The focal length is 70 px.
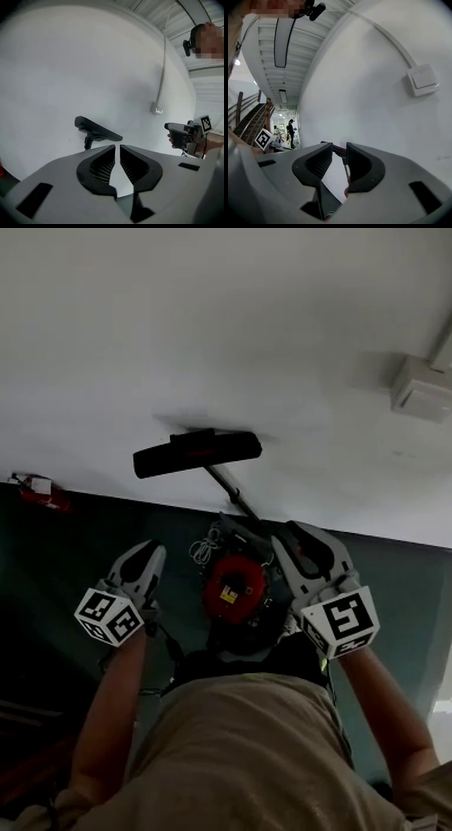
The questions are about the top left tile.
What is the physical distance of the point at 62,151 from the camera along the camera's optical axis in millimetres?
317

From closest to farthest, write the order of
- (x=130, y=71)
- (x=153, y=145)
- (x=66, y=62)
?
(x=66, y=62), (x=130, y=71), (x=153, y=145)

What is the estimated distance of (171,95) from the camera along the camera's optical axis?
0.506 metres

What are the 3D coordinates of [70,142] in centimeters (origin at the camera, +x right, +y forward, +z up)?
(-23.8, 32.7, -17.2)

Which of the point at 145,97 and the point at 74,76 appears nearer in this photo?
the point at 74,76

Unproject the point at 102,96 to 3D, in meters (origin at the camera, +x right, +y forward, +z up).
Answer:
(-0.054, 0.352, 0.086)

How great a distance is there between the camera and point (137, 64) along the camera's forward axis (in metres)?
0.387

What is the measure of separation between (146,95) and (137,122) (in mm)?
208

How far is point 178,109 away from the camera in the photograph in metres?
0.557

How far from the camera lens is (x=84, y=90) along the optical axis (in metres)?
0.328

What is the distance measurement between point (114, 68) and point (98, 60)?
0.105m

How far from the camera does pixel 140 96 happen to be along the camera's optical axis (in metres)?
0.409

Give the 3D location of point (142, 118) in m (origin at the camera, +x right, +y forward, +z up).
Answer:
(0.213, 0.426, -0.048)

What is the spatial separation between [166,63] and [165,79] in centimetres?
22.2

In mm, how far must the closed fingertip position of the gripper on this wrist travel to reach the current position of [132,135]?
343

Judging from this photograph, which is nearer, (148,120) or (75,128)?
(75,128)

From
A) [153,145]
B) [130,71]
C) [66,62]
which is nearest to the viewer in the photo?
[66,62]

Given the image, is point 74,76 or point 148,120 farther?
point 148,120

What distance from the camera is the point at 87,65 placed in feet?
1.040

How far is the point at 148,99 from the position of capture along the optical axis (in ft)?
1.405

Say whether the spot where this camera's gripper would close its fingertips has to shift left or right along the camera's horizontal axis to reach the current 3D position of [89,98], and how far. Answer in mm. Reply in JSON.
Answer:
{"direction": "left", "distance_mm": 138}

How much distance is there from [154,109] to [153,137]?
0.236 m

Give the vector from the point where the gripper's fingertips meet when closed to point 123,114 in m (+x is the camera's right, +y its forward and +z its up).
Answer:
(0.049, 0.280, 0.041)

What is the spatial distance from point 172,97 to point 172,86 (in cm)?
12.5

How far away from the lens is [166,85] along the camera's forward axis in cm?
47.6

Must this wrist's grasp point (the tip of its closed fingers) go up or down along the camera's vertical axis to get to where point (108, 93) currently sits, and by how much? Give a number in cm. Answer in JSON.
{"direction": "up", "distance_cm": 15.4}

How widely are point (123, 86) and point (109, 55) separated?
0.221 meters
